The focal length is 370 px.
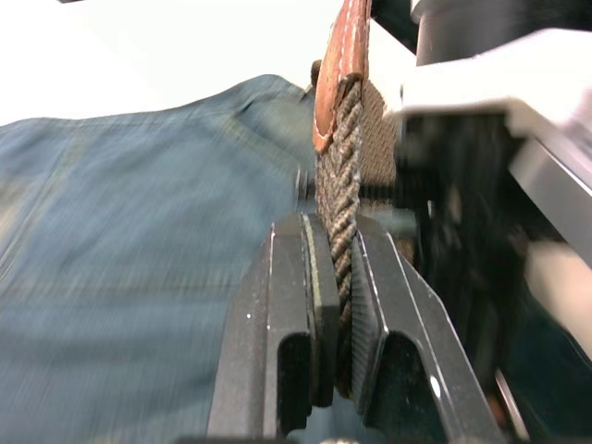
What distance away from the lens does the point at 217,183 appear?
26.8 centimetres

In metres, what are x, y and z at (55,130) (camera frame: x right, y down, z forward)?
(-0.206, -0.074, 0.314)

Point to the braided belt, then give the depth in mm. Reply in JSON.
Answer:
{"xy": [341, 186], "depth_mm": 74}

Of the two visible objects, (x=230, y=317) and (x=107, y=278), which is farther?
(x=107, y=278)

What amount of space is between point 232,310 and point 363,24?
0.217 ft

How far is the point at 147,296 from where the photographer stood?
209mm

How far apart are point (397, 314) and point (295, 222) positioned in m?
0.029

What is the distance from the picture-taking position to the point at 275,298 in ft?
0.206

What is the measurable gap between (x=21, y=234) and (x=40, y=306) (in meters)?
0.065

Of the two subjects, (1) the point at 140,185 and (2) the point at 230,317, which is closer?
(2) the point at 230,317

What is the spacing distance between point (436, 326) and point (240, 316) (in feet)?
0.108

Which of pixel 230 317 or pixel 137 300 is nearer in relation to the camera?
pixel 230 317

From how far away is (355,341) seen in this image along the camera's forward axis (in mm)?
68

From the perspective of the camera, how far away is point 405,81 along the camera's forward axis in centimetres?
9.3

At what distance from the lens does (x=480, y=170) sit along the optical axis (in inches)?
3.62

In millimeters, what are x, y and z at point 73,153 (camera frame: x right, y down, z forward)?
(-180, -52, 298)

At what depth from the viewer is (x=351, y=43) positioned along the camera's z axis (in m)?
0.080

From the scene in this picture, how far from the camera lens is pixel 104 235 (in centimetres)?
24.3
